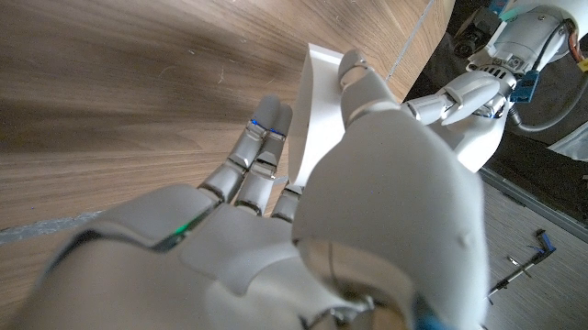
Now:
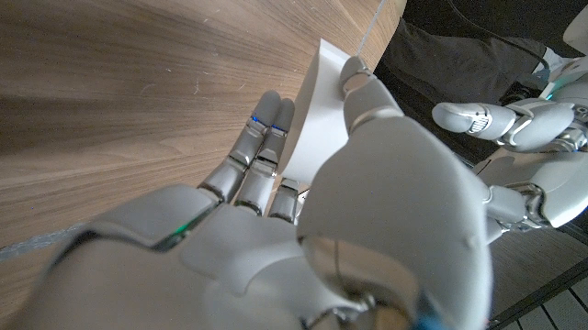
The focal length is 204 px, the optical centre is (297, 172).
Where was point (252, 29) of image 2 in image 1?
[284, 17]
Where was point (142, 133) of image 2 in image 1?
[160, 120]
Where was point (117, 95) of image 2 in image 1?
[134, 74]
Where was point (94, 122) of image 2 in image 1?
[107, 101]
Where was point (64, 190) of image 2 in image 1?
[73, 173]
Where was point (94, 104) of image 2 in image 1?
[108, 80]
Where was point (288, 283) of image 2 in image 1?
moved
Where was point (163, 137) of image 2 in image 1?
[181, 128]
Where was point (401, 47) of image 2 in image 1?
[444, 62]
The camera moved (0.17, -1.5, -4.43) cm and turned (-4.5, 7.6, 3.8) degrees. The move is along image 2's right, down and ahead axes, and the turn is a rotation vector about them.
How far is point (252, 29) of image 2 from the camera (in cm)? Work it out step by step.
Same point in image 1: (284, 17)
Lens distortion: small, but non-square pixels can throw off triangulation
Depth by eye ~ 27.8 cm
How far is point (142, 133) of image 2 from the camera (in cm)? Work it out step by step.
Same point in image 1: (160, 120)
Lens distortion: small
With the camera's turn undone = (160, 120) rotated by (4.5, -7.6, -3.8) degrees = (108, 107)
Disparity in x = 108 - 142 = -34 px
Pixels from centre = 108 - 297 = -189 px
Depth = (focal length * move right - pixels from centre * move ahead) / disparity = (204 * 0.17 - (-189) * (-4.43)) / (-34) = (34.68 - 837.27) / (-34) = -802.59 / (-34) = 23.6 cm
